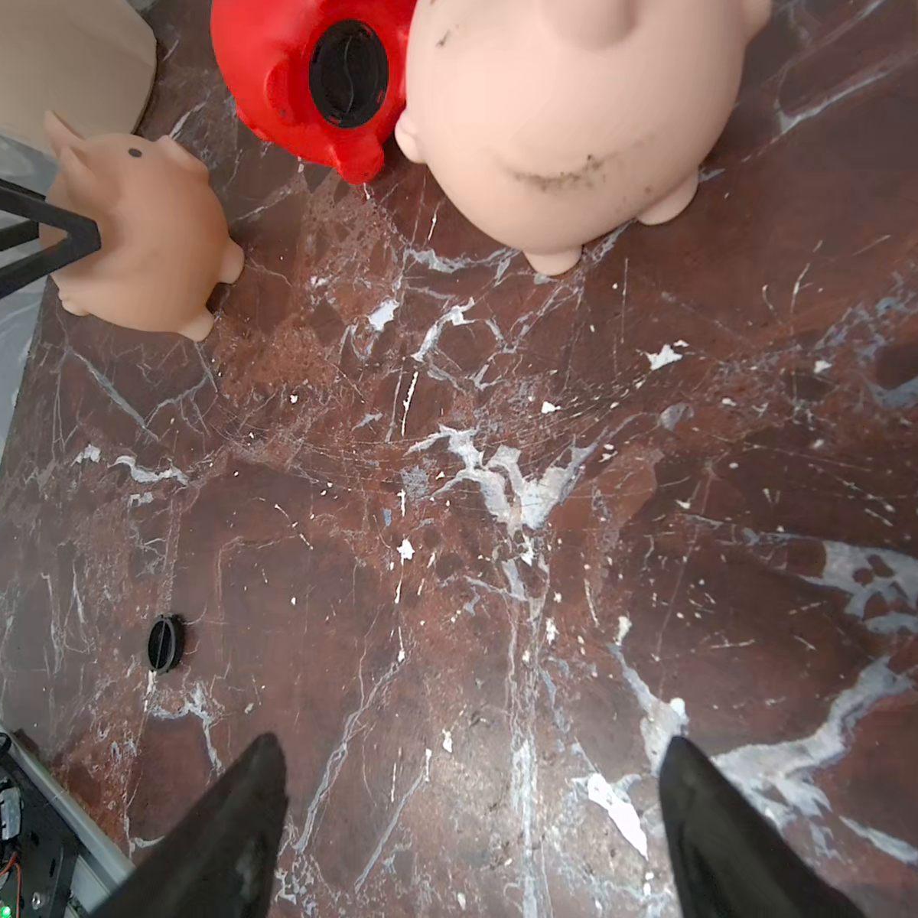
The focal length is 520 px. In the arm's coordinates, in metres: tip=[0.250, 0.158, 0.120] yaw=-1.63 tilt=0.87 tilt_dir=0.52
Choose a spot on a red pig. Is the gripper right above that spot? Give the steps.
Red pig: at (298, 72)
Where the gripper would land: (639, 676)
Gap right in the picture: about -0.124 m
Gap up in the picture: about 0.255 m
Picture right, in the arm's axes = (cos(yaw), sin(yaw)) = (cos(-1.63), sin(-1.63)) = (-0.059, -0.998)
Picture up, in the arm's axes = (-sin(yaw), cos(yaw)) = (0.998, -0.059)
Move = gap right * picture right + gap up * picture up = -0.124 * (-0.059, -0.998) + 0.255 * (0.998, -0.059) = (0.262, 0.109) m
Target = tip + move = (0.250, 0.158) + (0.262, 0.109) = (0.512, 0.267) m
Length of the move = sqrt(0.262^2 + 0.109^2) = 0.284 m
Lined up (within 0.02 m)? 0.284 >= 0.02, so no
